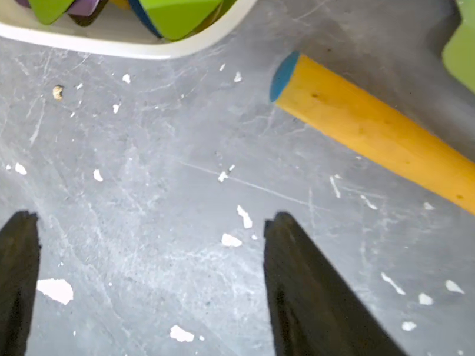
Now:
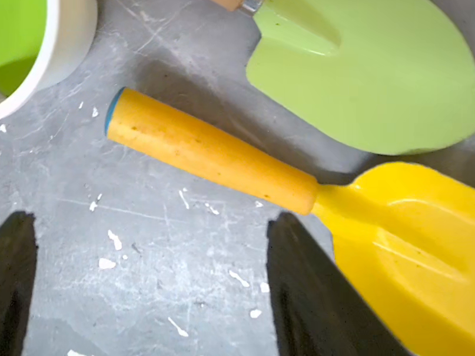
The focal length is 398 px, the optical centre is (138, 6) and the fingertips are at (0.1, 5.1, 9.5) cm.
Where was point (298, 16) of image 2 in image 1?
out of view
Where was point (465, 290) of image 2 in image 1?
out of view
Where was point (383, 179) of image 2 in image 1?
out of view
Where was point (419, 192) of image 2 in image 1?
out of view
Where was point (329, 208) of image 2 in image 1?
out of view
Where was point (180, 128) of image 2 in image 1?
[366, 105]
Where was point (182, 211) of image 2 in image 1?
[331, 199]
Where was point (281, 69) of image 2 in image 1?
out of view
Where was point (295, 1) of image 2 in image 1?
out of view
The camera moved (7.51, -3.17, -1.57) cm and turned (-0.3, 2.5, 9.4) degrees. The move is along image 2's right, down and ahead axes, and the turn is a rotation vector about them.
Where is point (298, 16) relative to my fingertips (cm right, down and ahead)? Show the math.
Same point in image 1: out of view, so can't triangulate
Depth ≈ 19.6 cm
Right of the camera = (x − centre x) × depth / focal length = (298 − 138) × 19.6 / 398 = 7.9 cm
Down from the camera = (y − centre y) × depth / focal length = (16 − 6) × 19.6 / 398 = 0.5 cm
Offset = (right, down, depth) − fingertips = (7.9, 0.5, 19.6) − (0.1, 5.1, 9.5) = (7.8, -4.6, 10.1) cm
Between the fingers? no
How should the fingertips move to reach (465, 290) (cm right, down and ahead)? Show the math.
Same point in image 1: out of view, so can't triangulate
Depth ≈ 16.1 cm
Right of the camera ≈ 13.2 cm
Down from the camera ≈ 10.8 cm
Offset = (right, down, depth) − fingertips = (13.2, 10.8, 16.1) − (0.1, 5.1, 9.5) = (13.1, 5.7, 6.6) cm
Between the fingers? no
